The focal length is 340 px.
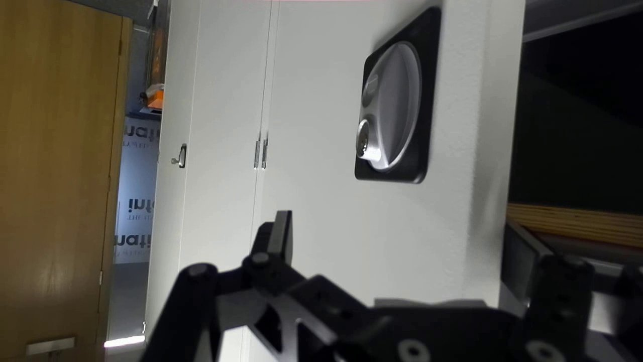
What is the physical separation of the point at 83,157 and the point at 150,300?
51.13 inches

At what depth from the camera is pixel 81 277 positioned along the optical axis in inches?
94.41

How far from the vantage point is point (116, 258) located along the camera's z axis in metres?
2.59

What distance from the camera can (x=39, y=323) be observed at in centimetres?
227.5

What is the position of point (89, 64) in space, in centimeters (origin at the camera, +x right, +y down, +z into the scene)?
(-160.7, -82.3, 244.2)

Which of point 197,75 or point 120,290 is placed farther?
point 120,290

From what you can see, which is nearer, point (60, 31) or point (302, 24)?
point (302, 24)

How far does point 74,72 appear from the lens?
2.39 meters

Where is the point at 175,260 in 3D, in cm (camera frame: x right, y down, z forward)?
(-55.5, 31.6, 135.9)

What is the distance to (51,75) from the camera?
2326mm

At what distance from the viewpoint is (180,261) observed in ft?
4.25

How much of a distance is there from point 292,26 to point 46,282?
8.451 feet

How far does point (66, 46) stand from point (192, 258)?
2129 mm

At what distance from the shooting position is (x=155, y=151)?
2.74 metres

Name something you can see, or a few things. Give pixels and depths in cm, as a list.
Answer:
- wooden door (55, 151): 233.1 cm

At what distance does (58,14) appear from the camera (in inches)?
92.17

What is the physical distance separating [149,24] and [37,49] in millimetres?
727
